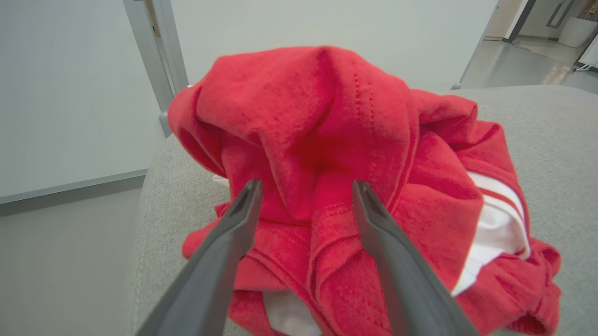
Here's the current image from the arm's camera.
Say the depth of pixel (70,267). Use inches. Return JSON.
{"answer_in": 19.1}

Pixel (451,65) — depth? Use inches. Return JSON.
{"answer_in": 31.4}

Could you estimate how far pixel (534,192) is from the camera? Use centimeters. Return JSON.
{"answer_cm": 23.4}

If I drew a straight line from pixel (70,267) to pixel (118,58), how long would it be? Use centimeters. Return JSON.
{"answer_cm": 46.9}

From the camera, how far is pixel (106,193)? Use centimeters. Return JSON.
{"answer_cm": 64.3}

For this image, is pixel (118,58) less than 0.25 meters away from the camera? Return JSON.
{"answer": false}

